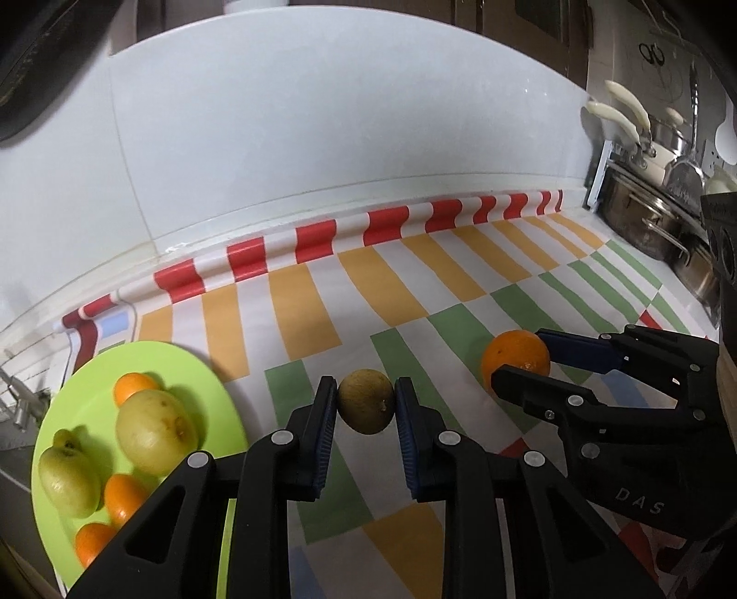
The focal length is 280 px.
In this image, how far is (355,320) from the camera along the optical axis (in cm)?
21.5

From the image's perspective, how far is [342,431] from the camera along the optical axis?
152 mm

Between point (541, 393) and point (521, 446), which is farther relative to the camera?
point (521, 446)

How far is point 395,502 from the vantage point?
12.2 centimetres

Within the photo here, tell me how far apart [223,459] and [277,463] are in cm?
2.0

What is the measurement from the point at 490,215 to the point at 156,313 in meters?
0.402

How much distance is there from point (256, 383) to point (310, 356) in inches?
1.63

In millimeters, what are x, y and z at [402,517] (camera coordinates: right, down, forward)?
(19, 104, 116)

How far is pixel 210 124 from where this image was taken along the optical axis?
0.536 feet

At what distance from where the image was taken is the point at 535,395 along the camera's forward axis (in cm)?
10.5

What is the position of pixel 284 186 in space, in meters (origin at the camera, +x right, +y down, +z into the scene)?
(-0.073, -0.116, 0.232)

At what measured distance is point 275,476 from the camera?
0.063 metres

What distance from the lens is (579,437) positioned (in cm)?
7.2

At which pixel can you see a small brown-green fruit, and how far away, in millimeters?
(365, 407), 108 millimeters

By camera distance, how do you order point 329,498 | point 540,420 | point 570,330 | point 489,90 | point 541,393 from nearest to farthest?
point 541,393, point 329,498, point 540,420, point 570,330, point 489,90

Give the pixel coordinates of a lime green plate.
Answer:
(184, 368)

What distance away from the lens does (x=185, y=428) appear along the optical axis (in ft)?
0.376

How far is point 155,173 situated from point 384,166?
0.216m

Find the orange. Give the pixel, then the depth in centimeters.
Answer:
[514,357], 13.6 centimeters
